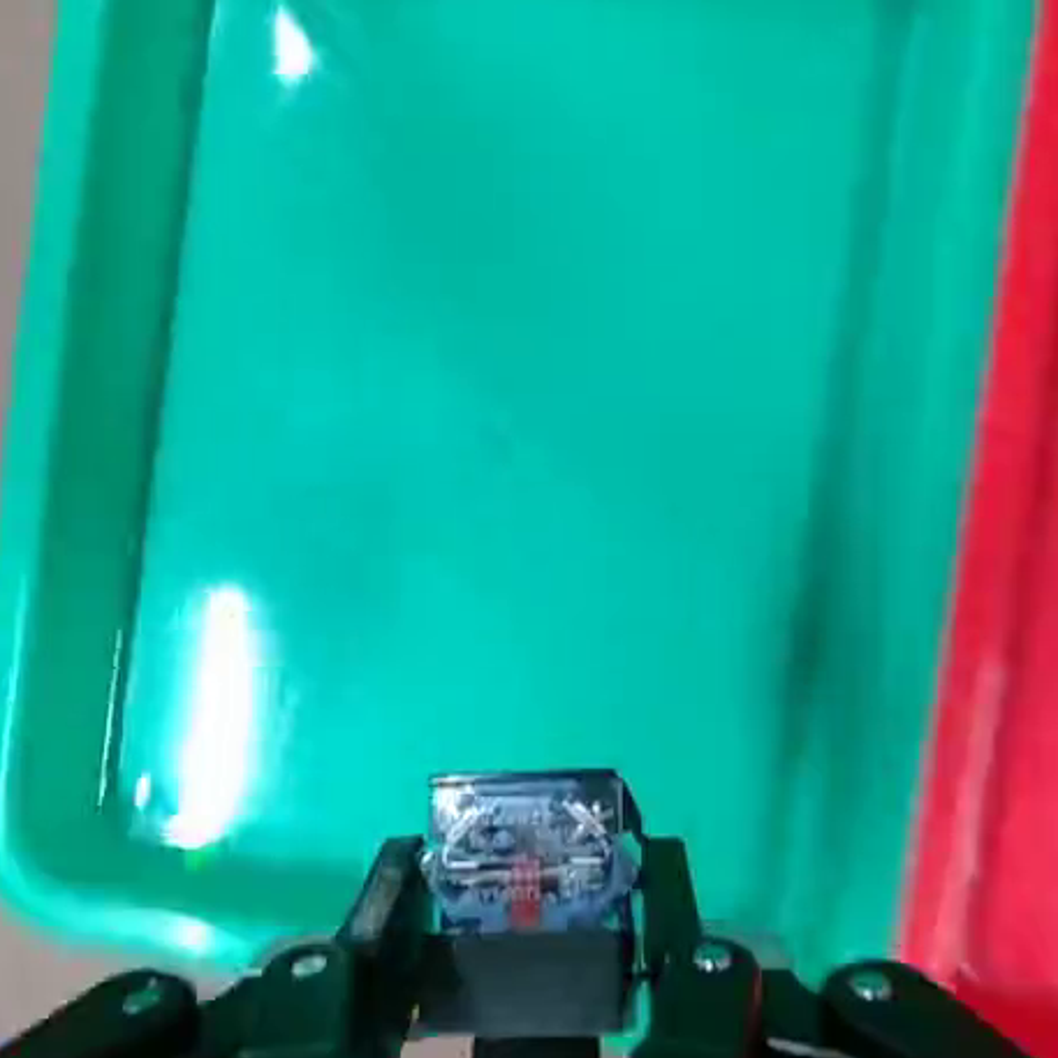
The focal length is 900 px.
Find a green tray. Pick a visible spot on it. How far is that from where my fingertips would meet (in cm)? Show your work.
Where the fingertips would meet: pixel (539, 874), depth ≈ 15.6 cm
Green tray: pixel (501, 359), depth ≈ 26.8 cm
Ahead = object depth − fingertip depth = 26.8 − 15.6 = 11.2 cm
Right of the fingertips ≈ -1.8 cm
Down from the fingertips ≈ -11.4 cm
Distance = √(ahead² + right² + down²) = √(11.2² + (-1.8)² + (-11.4)²) = 16.1 cm
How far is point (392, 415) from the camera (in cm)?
27.2
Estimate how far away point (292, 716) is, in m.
0.276
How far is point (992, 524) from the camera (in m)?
0.243
